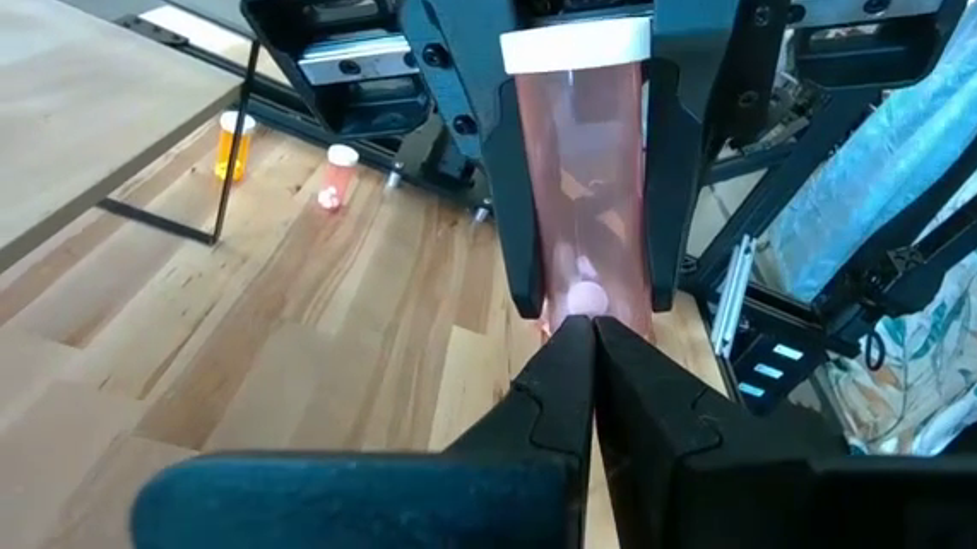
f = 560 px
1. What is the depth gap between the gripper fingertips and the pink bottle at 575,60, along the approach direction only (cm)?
3.2cm
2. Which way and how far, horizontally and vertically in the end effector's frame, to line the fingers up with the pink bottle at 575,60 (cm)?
left by 0.5cm, up by 5.2cm
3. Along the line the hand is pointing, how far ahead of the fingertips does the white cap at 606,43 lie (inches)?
1.4in
